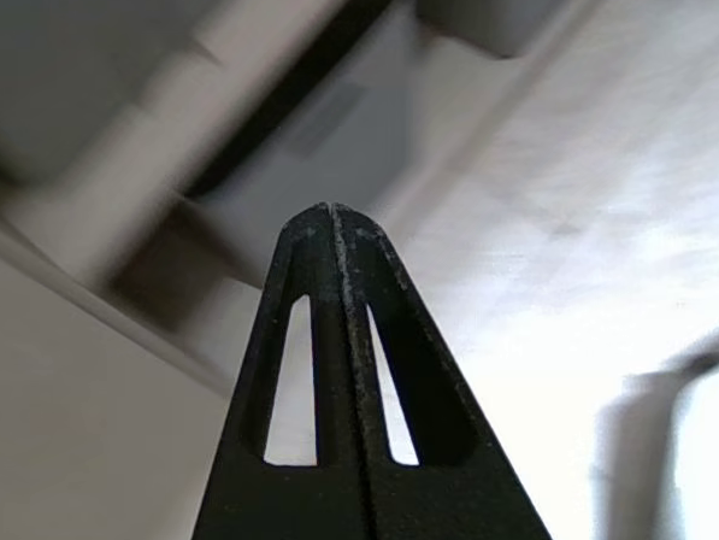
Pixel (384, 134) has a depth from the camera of 0.778 meters.
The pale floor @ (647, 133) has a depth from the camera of 0.933 meters.
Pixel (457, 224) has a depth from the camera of 0.924 meters.
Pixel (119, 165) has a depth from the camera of 0.496 meters.
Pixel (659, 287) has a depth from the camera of 0.877 meters.
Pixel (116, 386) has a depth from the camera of 0.561 meters.
